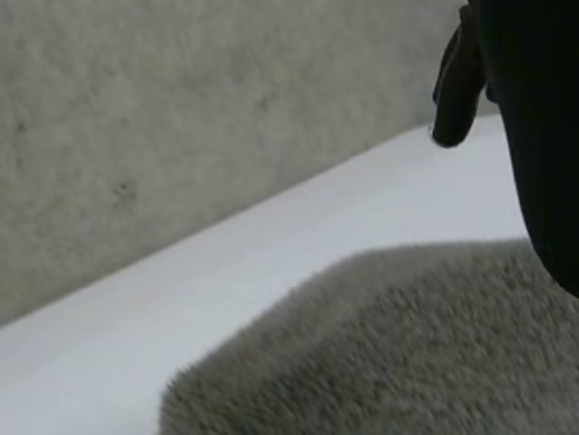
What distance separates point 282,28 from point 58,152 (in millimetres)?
313

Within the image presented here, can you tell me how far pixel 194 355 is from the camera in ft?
1.531

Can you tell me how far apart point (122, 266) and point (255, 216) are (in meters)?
0.153

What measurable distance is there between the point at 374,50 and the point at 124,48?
0.356 m

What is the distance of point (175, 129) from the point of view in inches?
26.98

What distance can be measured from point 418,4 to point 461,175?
0.333m

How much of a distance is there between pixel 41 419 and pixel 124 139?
308 mm

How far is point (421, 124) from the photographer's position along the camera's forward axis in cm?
91.4

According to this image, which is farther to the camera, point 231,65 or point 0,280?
point 231,65

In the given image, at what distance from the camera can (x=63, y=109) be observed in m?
0.612

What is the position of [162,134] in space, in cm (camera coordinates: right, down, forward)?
(-13.6, -8.9, 67.6)

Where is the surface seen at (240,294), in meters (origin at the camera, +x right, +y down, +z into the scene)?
(-0.041, 0.063, 0.543)

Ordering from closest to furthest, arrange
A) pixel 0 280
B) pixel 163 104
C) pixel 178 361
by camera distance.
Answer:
1. pixel 178 361
2. pixel 0 280
3. pixel 163 104

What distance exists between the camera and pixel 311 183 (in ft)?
2.527

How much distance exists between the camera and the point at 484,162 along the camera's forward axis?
71.4 cm

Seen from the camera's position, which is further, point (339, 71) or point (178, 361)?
point (339, 71)

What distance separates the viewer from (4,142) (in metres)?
0.581

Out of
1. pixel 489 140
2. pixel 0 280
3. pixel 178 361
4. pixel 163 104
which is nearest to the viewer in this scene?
pixel 178 361

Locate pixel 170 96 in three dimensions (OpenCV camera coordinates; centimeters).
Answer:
(-12.8, -13.0, 68.0)

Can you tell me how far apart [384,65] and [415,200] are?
284 millimetres

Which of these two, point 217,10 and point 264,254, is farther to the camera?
point 217,10

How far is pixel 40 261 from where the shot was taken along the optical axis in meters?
0.604

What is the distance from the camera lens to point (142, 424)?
403 millimetres
